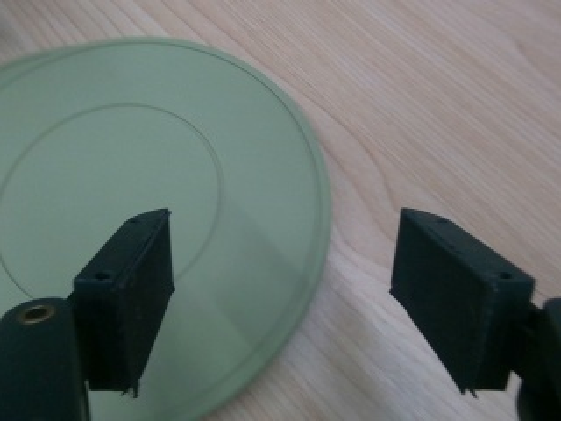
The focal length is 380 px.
The surface at [470, 64] is it farther from camera than the surface at [302, 314]? Yes or no? Yes
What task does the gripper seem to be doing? Possibly reaching toward a flat round item
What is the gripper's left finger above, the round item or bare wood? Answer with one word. Round
Which is closer to the camera if you compare the spot at [99, 218] and the surface at [558, 57]? The spot at [99, 218]
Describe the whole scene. A flat, round, pale green item with raised rings lies on a light wood-grain surface, partly cut off at the left. Two dark gripper fingers are open in the foreground, with nothing held between them.
